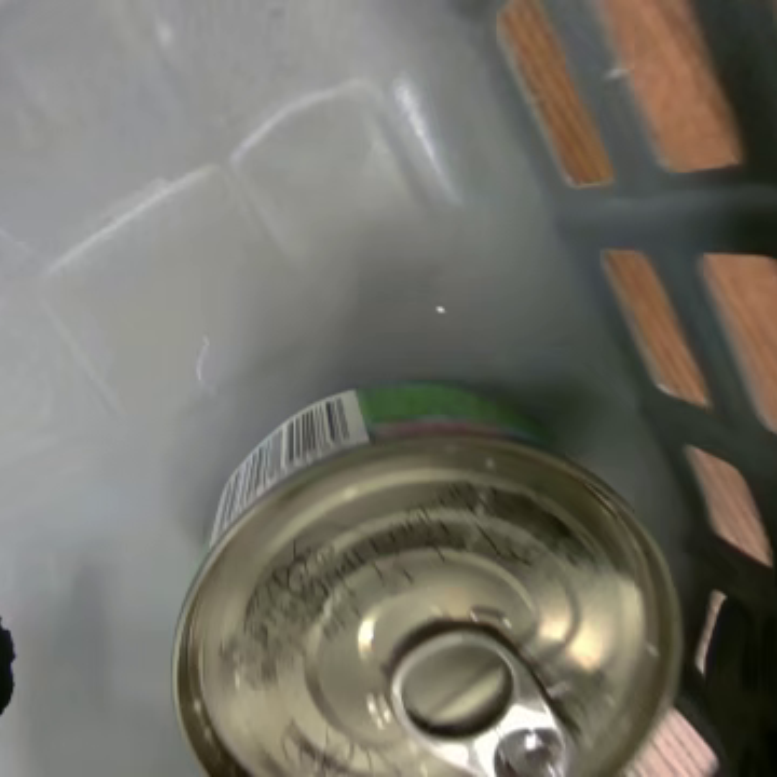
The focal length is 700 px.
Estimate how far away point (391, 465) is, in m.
0.10
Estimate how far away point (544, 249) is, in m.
0.12
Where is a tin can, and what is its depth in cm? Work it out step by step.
Position in the image: (428, 633)
Edge pixels: (198, 578), (671, 582)
Size in the image = √((671 − 198)² + (582 − 578)²) = 473 px
True size ≈ 6.9 cm
Distance from the camera = focal length × true size ÷ size in the image = 700 × 6.9 ÷ 473 = 10.2 cm
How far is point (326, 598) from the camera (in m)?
0.10
